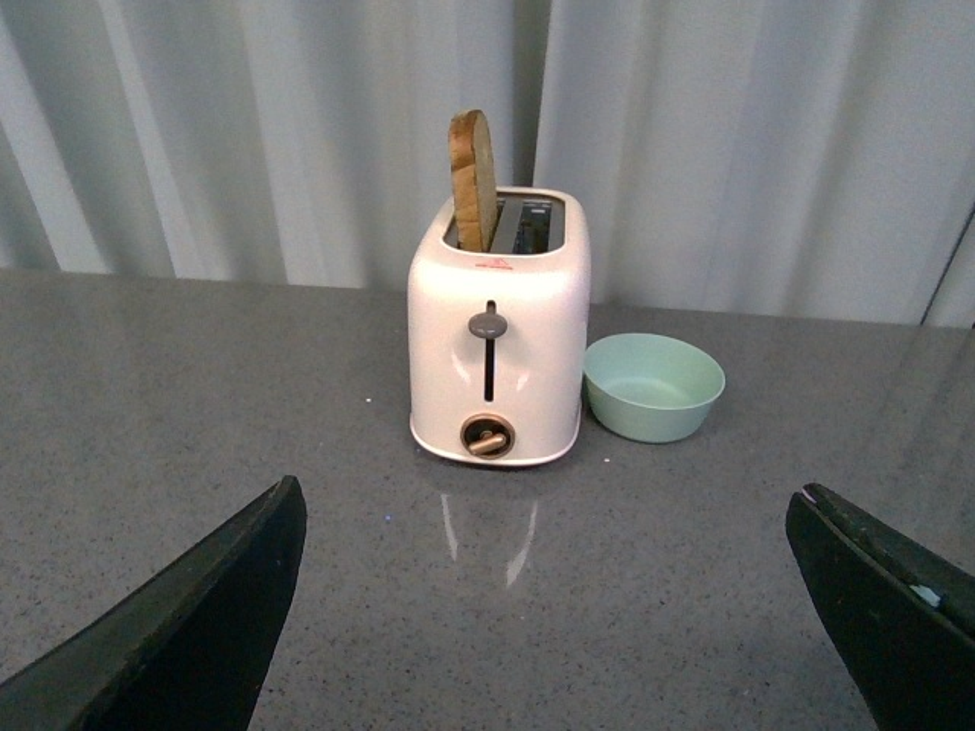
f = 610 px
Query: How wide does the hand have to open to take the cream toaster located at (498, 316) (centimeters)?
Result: 12.0
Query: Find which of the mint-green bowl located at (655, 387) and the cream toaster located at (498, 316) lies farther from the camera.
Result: mint-green bowl
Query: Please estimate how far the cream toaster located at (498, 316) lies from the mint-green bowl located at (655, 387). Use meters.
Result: 0.247
